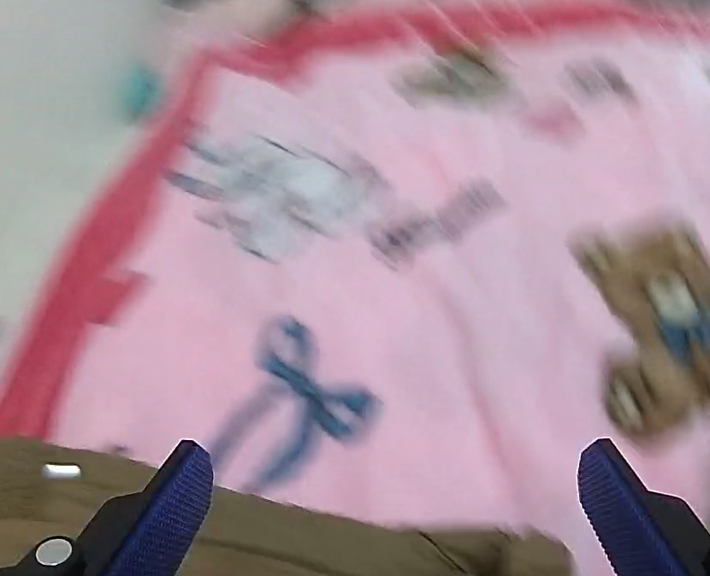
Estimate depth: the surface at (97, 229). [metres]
0.659 metres
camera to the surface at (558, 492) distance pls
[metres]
0.299 metres
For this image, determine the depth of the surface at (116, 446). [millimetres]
418 millimetres
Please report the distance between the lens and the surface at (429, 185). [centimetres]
54.8 centimetres
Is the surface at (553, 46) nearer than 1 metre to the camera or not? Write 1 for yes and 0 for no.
1
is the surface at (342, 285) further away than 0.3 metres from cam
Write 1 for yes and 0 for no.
1
